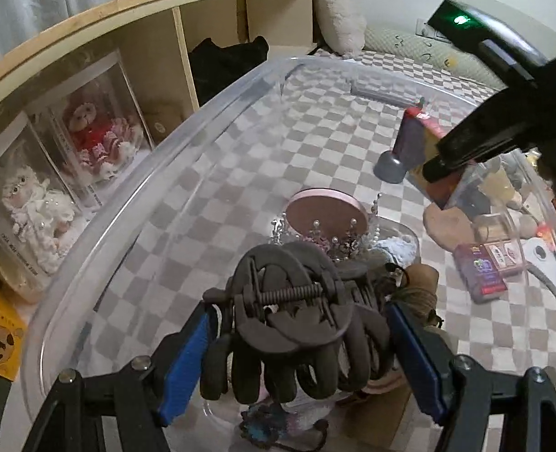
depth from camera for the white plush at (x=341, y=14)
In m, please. Around 0.743 m
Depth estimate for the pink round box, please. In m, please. Around 0.306 m
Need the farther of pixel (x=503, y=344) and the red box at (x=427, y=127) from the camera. Pixel (x=503, y=344)
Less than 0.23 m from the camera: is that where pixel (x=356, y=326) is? Yep
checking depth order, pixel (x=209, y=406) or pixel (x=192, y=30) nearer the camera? Pixel (x=209, y=406)
